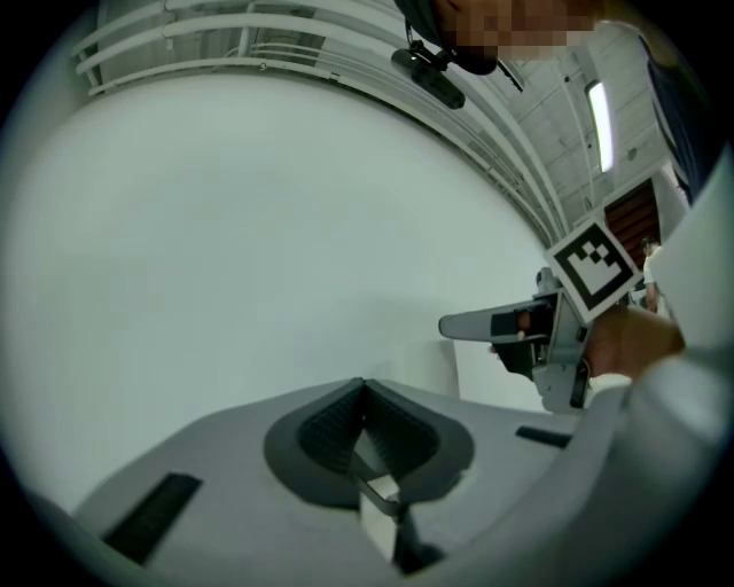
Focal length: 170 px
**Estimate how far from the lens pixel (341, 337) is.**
0.22 m.

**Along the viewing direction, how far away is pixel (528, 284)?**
0.62 m.

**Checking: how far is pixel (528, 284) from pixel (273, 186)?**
0.96 m.

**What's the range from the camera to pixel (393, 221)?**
0.33 m.

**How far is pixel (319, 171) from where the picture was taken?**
0.29 m.

